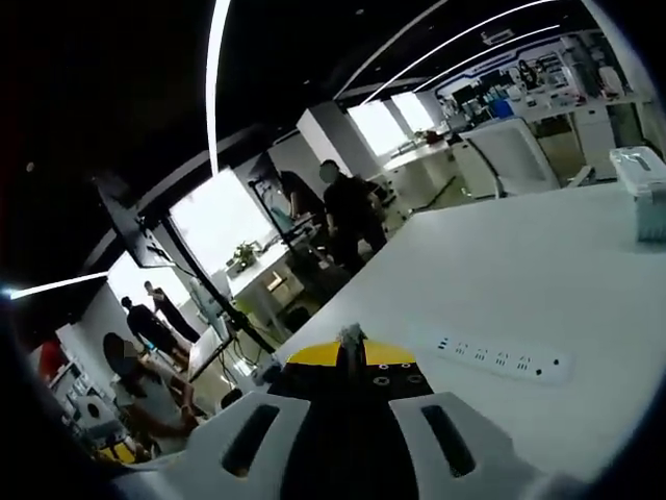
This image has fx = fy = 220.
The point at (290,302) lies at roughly 10 feet from the camera.
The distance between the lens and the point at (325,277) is 8 feet.
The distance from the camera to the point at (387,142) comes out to 16 feet.
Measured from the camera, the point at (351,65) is 10 feet away.
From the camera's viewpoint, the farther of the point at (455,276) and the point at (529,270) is the point at (455,276).
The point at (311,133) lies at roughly 13 feet from the camera.
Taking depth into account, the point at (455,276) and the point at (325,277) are 7 feet apart.
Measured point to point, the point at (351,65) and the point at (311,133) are 5 feet apart.
